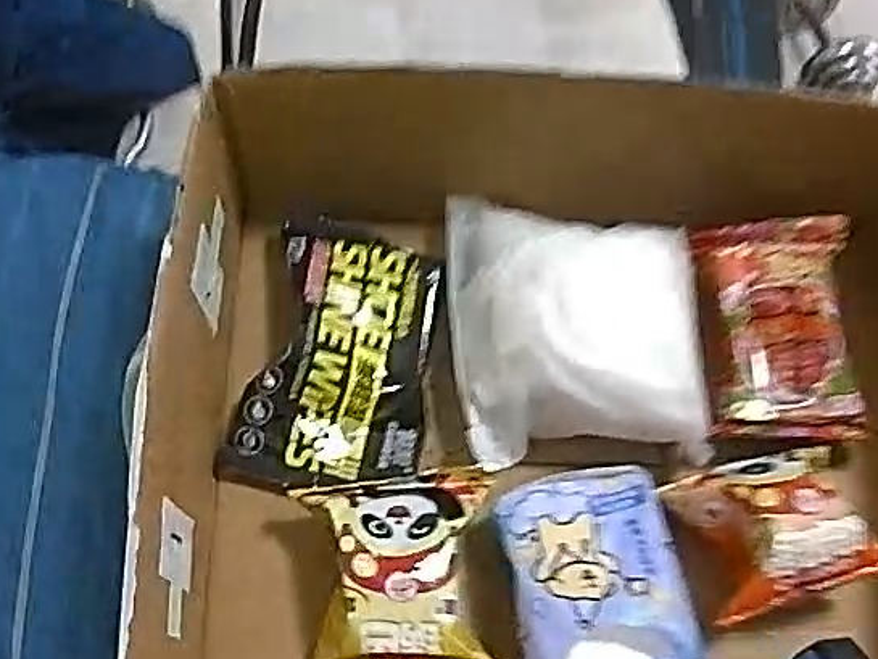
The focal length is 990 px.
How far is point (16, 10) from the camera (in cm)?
81.8
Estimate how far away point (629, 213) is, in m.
0.46
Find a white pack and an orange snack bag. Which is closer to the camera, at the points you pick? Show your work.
White pack: pixel (585, 323), depth ≈ 39.4 cm
Orange snack bag: pixel (786, 524), depth ≈ 35.8 cm
Depths: 35.8 < 39.4
Answer: orange snack bag
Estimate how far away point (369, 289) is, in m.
0.44
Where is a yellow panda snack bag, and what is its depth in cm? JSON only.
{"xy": [392, 580], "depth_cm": 36.3}
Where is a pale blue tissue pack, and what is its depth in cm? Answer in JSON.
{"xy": [593, 588], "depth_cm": 37.0}
